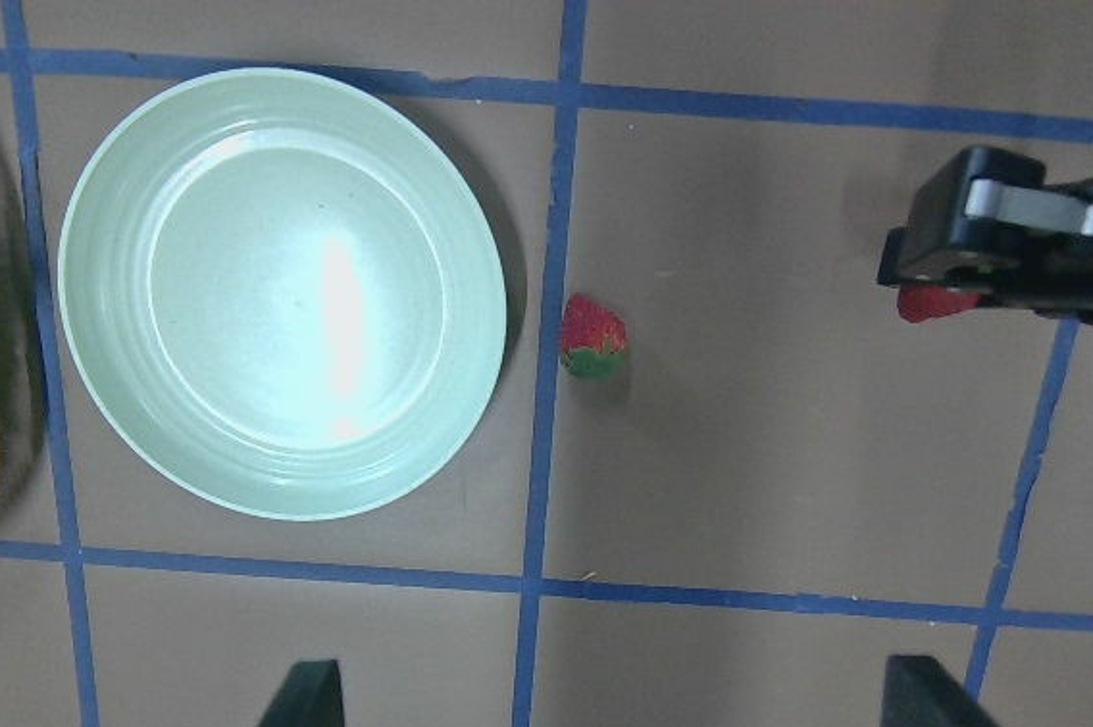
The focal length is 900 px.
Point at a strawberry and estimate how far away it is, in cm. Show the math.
Location: (593, 331)
Opposite edges: (593, 300), (593, 377)
Span in pixels = 377 - 300 = 77 px
True span ≈ 3.5 cm
Distance = focal length * true span / span in pixels = 900 * 3.5 / 77 = 40.9 cm
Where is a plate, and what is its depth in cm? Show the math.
Location: (281, 287)
Opposite edges: (116, 130), (447, 460)
Span in pixels = sqrt((447 - 116)^2 + (460 - 130)^2) = 467 px
True span ≈ 19.5 cm
Distance = focal length * true span / span in pixels = 900 * 19.5 / 467 = 37.6 cm
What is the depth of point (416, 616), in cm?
46.9
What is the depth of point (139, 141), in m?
0.376
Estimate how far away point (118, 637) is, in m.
0.478
